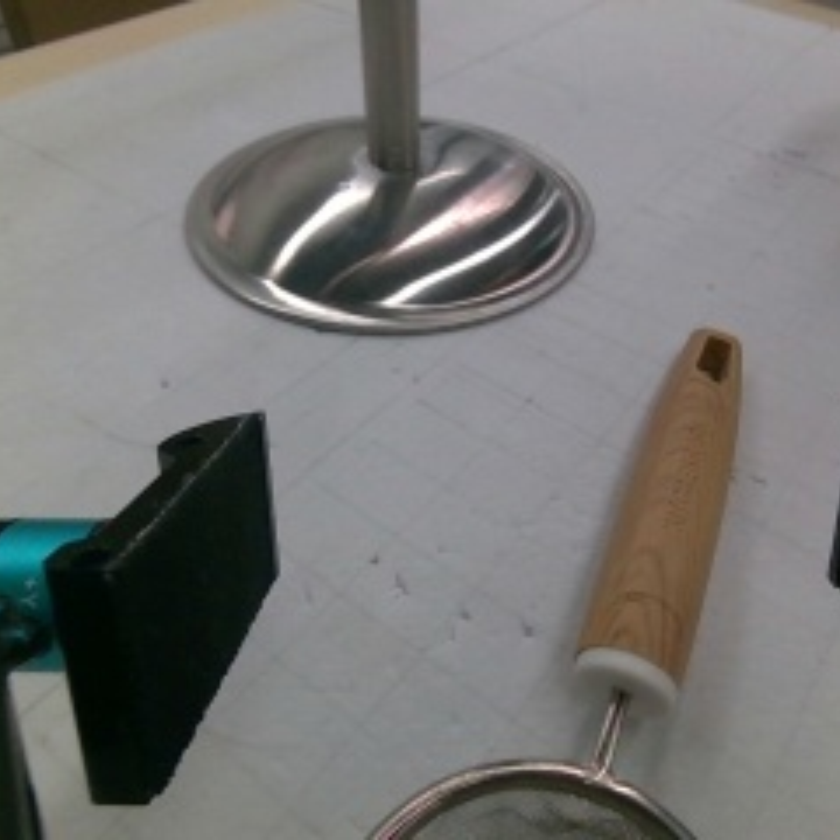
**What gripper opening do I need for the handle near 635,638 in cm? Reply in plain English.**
A gripper closing on the handle near 635,638 needs an opening of about 2.2 centimetres.

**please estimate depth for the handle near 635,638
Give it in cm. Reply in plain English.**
Along the camera's viewing axis, the handle near 635,638 is 14.4 centimetres out.

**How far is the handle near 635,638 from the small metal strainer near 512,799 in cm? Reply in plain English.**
Taking depth into account, the handle near 635,638 and the small metal strainer near 512,799 are 3.8 centimetres apart.

